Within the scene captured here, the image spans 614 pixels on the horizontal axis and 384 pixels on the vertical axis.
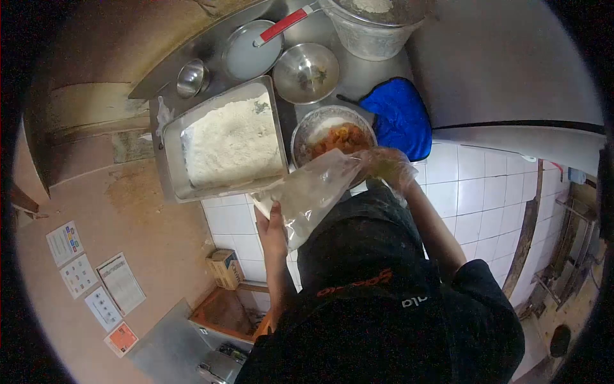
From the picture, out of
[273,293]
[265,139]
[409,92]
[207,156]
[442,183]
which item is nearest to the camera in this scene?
[273,293]

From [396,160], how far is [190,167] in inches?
31.46

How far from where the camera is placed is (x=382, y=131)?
0.52 metres

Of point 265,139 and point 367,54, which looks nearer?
point 367,54

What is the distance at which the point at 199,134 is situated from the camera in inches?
26.32

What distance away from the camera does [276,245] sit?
395 mm

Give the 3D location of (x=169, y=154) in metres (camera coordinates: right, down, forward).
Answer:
(-0.608, -0.164, 0.653)

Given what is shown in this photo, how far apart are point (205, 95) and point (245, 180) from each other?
39.0cm

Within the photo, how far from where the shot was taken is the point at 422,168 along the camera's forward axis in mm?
1329

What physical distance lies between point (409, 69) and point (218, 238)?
2.19 meters

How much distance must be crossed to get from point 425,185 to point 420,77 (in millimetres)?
1087

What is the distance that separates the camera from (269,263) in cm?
39.6

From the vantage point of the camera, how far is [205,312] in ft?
5.07

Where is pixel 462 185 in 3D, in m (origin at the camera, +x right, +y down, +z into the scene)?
(1.221, -0.067, 1.273)

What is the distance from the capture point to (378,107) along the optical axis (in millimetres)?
509

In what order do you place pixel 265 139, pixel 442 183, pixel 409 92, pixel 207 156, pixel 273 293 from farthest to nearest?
1. pixel 442 183
2. pixel 207 156
3. pixel 265 139
4. pixel 409 92
5. pixel 273 293

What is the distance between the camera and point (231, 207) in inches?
73.67

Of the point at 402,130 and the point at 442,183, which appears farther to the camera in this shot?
the point at 442,183

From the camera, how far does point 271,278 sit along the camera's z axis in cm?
39.9

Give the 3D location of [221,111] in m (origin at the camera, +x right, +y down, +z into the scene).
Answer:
(-0.328, -0.292, 0.602)

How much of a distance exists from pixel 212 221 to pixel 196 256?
42.8 centimetres

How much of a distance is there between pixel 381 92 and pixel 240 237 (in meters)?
1.90

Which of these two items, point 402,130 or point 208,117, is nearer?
point 402,130
